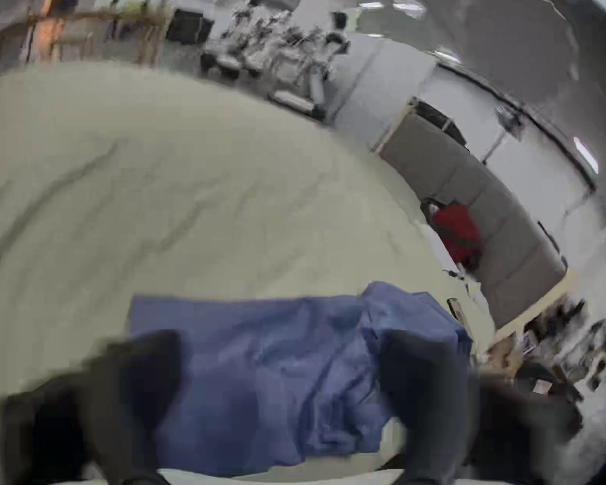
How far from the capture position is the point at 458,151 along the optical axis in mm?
813

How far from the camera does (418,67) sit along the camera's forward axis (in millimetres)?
1937

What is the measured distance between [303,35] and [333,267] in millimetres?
2344

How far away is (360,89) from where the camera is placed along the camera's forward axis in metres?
2.665

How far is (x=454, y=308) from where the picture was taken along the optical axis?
46.9 cm

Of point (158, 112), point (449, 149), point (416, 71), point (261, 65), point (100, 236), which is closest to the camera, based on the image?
point (100, 236)

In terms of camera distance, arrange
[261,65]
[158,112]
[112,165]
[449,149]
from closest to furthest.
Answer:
[112,165]
[158,112]
[449,149]
[261,65]

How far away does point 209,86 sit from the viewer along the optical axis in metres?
0.653

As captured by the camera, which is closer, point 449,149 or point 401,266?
point 401,266

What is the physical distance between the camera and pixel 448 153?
0.856 meters

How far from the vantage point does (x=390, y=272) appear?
0.407m

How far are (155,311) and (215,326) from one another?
0.053 m

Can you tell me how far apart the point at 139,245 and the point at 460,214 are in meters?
0.976

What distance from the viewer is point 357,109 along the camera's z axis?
276.1 cm

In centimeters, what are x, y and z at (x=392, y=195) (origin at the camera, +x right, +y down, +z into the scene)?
(33.4, -16.9, 76.6)

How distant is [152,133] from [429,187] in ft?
3.558

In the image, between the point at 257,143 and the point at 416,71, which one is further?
the point at 416,71

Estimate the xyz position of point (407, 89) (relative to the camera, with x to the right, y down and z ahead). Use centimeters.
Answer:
(134.8, -185.8, 212.3)

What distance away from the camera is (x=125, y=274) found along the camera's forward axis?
0.154 meters

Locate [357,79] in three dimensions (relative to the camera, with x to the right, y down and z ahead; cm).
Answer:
(88.9, -241.5, 268.0)

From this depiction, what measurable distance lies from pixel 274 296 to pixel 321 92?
265.1cm

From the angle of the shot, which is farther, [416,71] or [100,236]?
[416,71]

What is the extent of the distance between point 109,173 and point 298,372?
325mm
